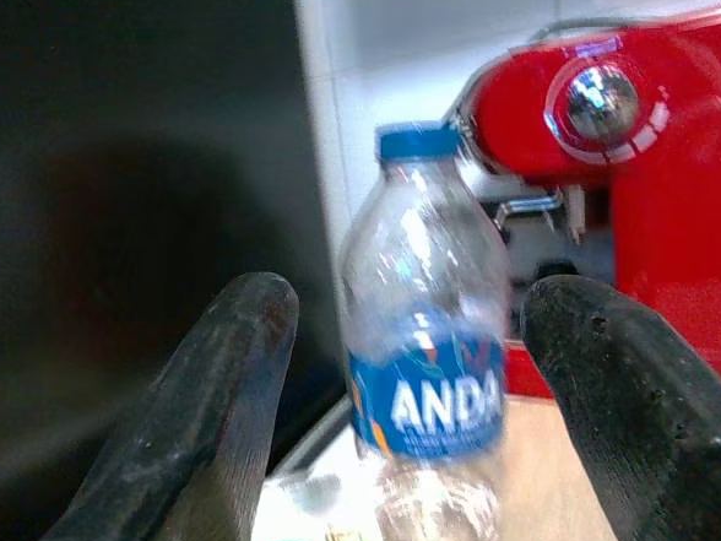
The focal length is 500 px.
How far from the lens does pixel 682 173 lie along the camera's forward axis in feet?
1.048

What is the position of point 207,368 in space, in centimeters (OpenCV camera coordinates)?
(-2.0, 1.3, 6.5)

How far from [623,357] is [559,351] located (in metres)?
0.019

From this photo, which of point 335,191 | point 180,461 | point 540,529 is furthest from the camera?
point 335,191

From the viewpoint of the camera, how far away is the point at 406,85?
23.81 inches

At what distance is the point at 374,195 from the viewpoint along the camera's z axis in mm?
180

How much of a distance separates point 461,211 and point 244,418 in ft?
0.392

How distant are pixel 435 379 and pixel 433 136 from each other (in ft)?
0.262

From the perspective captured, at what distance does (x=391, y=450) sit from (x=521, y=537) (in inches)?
5.92

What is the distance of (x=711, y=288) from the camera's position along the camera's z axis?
1.076 ft

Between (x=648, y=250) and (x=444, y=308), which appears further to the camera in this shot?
(x=648, y=250)

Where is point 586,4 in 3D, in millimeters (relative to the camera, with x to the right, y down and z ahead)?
(231, -272, 492)

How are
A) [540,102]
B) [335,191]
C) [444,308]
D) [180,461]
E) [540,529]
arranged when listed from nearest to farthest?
1. [180,461]
2. [444,308]
3. [540,529]
4. [540,102]
5. [335,191]

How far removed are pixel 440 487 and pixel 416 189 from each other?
0.334 feet

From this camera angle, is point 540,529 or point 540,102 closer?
point 540,529

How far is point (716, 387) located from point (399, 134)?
4.95 inches

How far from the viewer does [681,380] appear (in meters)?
0.061

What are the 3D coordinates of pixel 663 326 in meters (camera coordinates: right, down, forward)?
(0.044, 0.008, 0.070)

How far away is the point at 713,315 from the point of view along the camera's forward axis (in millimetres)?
329

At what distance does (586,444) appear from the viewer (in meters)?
0.080

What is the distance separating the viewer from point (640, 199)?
1.099 ft

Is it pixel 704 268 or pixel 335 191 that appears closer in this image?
pixel 704 268

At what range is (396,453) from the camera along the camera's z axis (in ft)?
0.555
